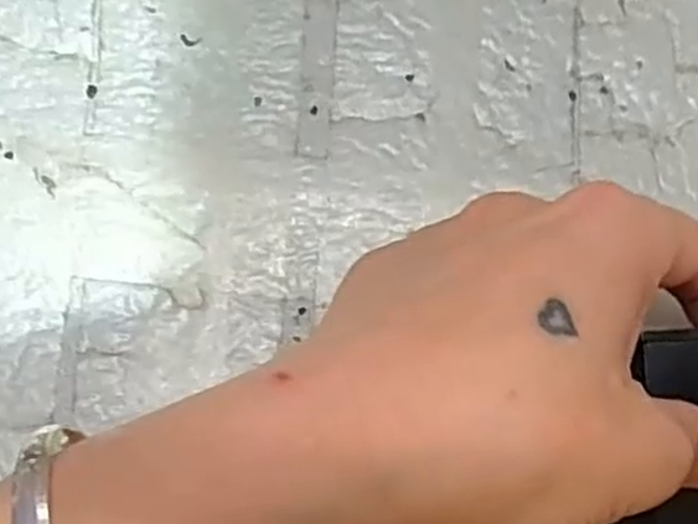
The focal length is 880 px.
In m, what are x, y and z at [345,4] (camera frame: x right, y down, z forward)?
(-0.001, -0.073, 0.269)

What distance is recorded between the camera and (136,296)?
0.248 metres

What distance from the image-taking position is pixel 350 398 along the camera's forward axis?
5.63 inches

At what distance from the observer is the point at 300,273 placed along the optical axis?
250 millimetres

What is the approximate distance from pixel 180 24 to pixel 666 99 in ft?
0.466

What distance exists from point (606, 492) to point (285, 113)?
0.149 metres

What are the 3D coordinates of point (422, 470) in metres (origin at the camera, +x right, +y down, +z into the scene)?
(0.012, 0.034, 0.140)

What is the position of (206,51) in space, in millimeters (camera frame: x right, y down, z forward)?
(-41, -59, 265)

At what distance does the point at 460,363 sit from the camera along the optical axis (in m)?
0.148

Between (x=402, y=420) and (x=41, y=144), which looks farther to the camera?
(x=41, y=144)

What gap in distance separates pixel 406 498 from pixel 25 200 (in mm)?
159

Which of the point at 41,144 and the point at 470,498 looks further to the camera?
the point at 41,144

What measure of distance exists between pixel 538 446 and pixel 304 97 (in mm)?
147

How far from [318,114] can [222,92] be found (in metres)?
0.028

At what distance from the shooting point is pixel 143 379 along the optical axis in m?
0.240

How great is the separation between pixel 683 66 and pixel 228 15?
0.132 metres

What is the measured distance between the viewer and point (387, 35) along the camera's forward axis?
0.267 metres

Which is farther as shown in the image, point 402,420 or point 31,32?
point 31,32

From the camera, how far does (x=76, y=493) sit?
13.2cm

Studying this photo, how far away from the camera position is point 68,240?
0.821 ft

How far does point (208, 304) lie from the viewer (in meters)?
0.248
